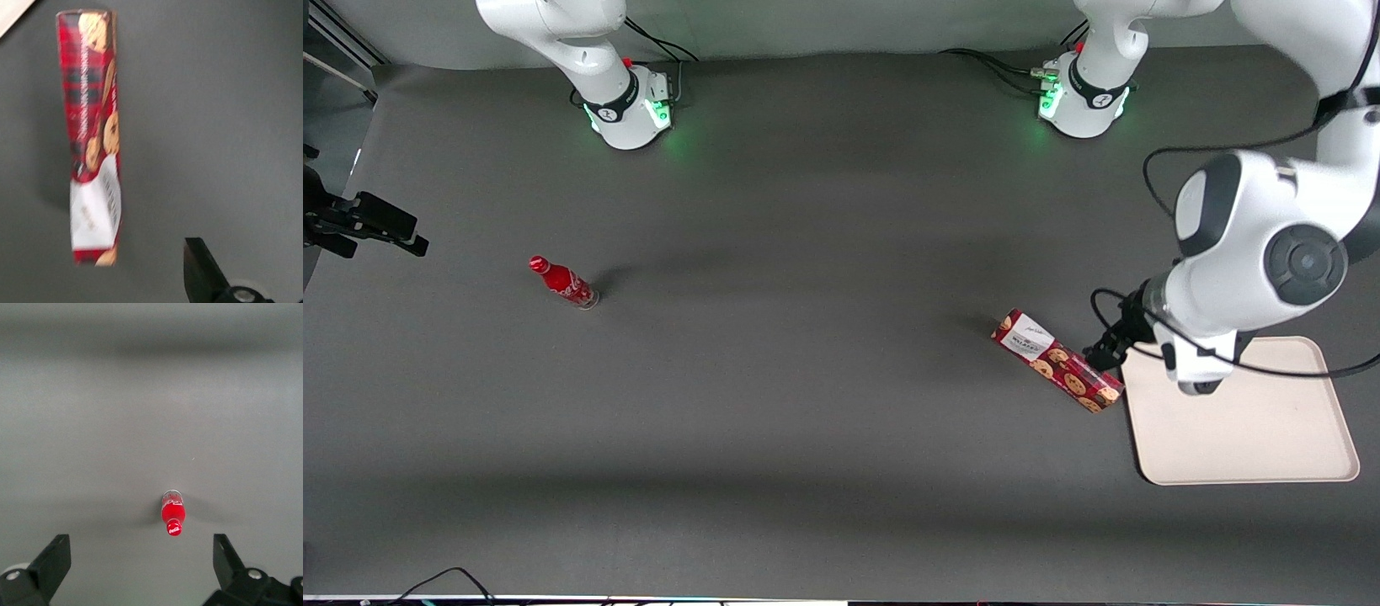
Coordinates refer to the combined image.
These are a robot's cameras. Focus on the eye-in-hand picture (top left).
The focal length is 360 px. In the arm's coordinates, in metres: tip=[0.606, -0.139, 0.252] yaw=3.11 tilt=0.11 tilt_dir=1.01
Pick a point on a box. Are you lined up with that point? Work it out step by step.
Box: pixel (91, 130)
Spot straight below the gripper: (97, 137)
Offset right in the picture ~ -0.004 m
Offset up in the picture ~ 0.009 m
Picture right, in the arm's axes = (cos(yaw), sin(yaw)) = (cos(3.11), sin(3.11)) = (-1.000, 0.032)
Picture up, in the arm's axes = (-sin(yaw), cos(yaw)) = (-0.032, -1.000)
Move = offset right * picture right + offset up * picture up = -0.004 * (-1.000, 0.032) + 0.009 * (-0.032, -1.000) = (0.004, -0.009) m
Target = tip + move = (0.606, -0.139) + (0.004, -0.009) = (0.610, -0.148) m
Distance to move = sqrt(0.004**2 + (-0.009)**2) = 0.010 m
Lined up (within 0.02 m)? 0.010 < 0.02, so yes
